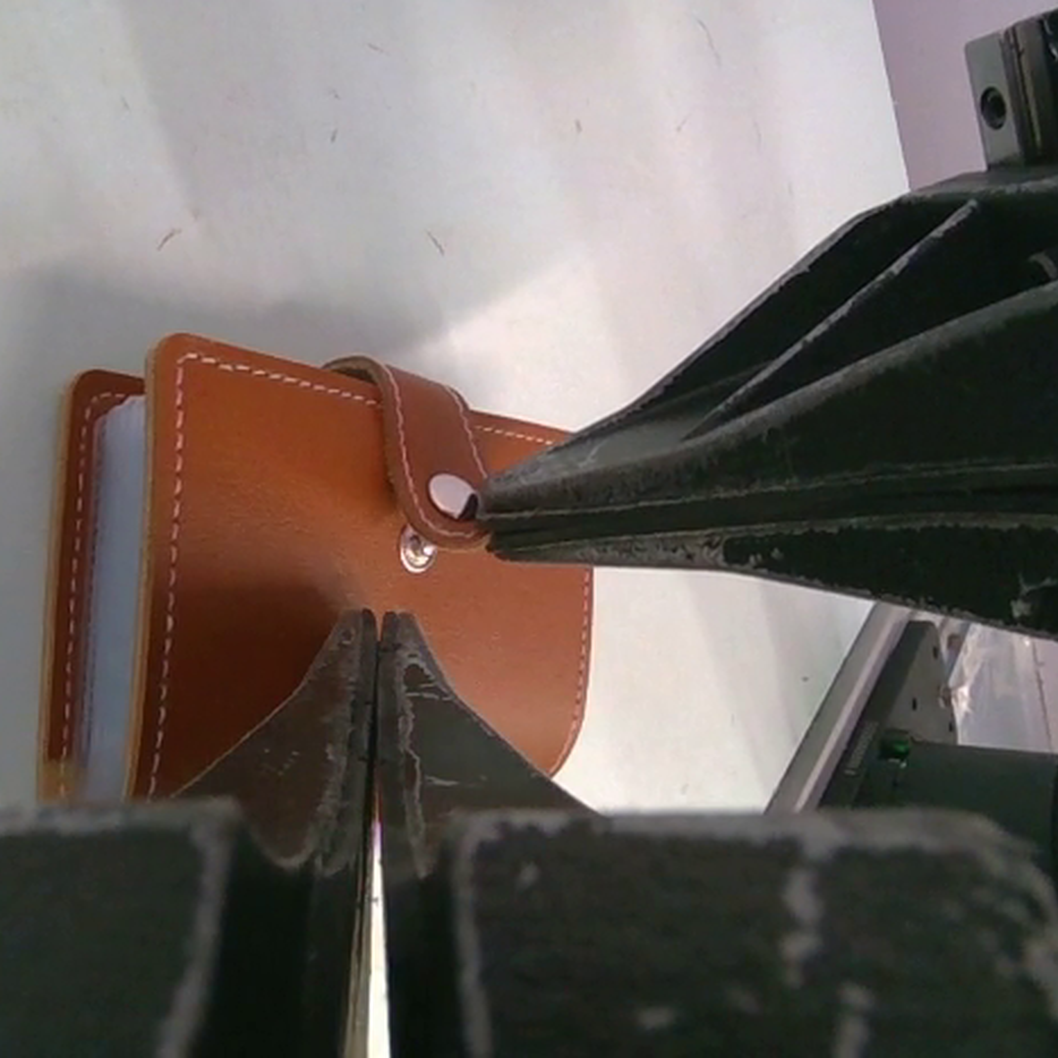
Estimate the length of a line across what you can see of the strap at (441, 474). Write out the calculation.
Actual span ≈ 3.2 cm
Endpoints: (385, 365), (477, 544)
Apparent span = √((477 - 385)² + (544 - 365)²) = 201 px
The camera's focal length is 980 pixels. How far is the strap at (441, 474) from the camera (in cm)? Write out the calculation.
Depth = focal length × actual span / apparent span = 980 × 3.2 / 201 = 15.6 cm
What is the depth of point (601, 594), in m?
0.25
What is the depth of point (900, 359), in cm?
10.5
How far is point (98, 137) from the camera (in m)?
0.15
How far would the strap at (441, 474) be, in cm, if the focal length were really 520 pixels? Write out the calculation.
Depth = focal length × actual span / apparent span = 520 × 3.2 / 201 = 8.3 cm
